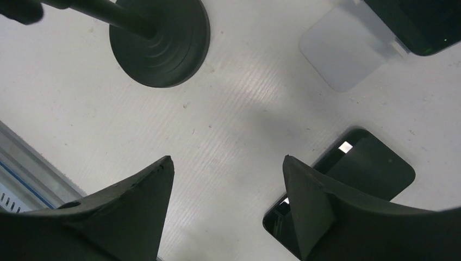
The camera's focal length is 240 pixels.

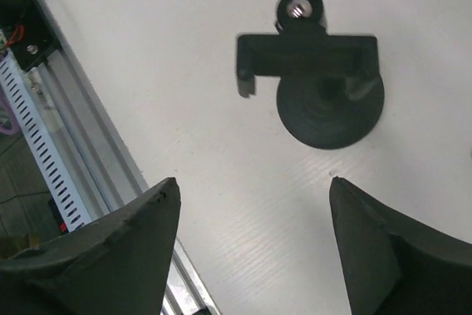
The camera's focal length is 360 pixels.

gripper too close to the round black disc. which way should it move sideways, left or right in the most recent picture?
left
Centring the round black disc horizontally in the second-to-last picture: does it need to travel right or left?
right
